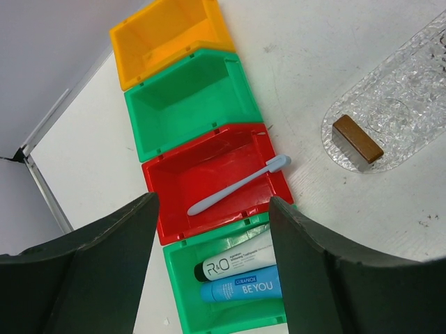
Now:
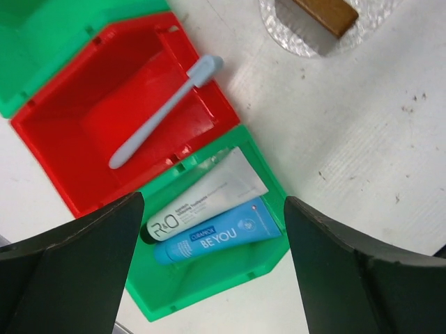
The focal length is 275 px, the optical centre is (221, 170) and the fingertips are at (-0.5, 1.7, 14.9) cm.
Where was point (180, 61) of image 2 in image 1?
[262, 154]
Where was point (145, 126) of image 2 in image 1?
[224, 191]
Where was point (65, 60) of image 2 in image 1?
[192, 138]
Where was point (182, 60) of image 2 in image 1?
[264, 153]
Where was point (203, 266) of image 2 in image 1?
[238, 312]
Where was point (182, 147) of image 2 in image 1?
[252, 208]
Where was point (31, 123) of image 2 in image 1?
[153, 169]
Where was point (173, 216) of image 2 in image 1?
[226, 260]
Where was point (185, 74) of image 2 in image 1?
[264, 162]
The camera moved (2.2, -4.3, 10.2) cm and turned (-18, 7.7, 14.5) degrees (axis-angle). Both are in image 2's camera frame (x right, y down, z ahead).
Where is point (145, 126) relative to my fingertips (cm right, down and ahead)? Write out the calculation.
Match in image 1: (224, 191)
Lens distortion: small
Without the rotation = (224, 191) rotated by (18, -7.7, -14.5) degrees = (181, 107)
Disparity in x = 181 - 145 = 36 px
Pixels from centre = 181 - 221 = -40 px
Depth = (focal length * move right - pixels from centre * move ahead) / disparity = (275 * 2.2 - (-40) * 10.2) / 36 = (605 - (-408)) / 36 = 1013 / 36 = 28.1 cm
Right of the camera = (x - centre x) * depth / focal length = (145 - 221) * 28.1 / 275 = -7.8 cm
Down from the camera = (y - centre y) * depth / focal length = (126 - 170) * 28.1 / 275 = -4.5 cm
From the fingertips = (right, down, depth) - fingertips = (-7.8, -4.5, 28.1) - (-0.5, 1.7, 14.9) = (-7.3, -6.2, 13.2) cm
Would closing now pinch that exact spot? no
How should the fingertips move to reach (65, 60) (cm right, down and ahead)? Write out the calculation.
Match in image 1: (192, 138)
Lens distortion: small
Without the rotation = (192, 138) rotated by (18, -7.7, -14.5) degrees = (130, 57)
Disparity in x = 130 - 65 = 65 px
Pixels from centre = 130 - 221 = -91 px
Depth = (focal length * move right - pixels from centre * move ahead) / disparity = (275 * 2.2 - (-91) * 10.2) / 65 = (605 - (-928.2)) / 65 = 1533.2 / 65 = 23.6 cm
Right of the camera ~ -13.7 cm
Down from the camera ~ -9.5 cm
From the fingertips = (right, down, depth) - fingertips = (-13.7, -9.5, 23.6) - (-0.5, 1.7, 14.9) = (-13.2, -11.2, 8.7) cm
Would closing now pinch that exact spot? no
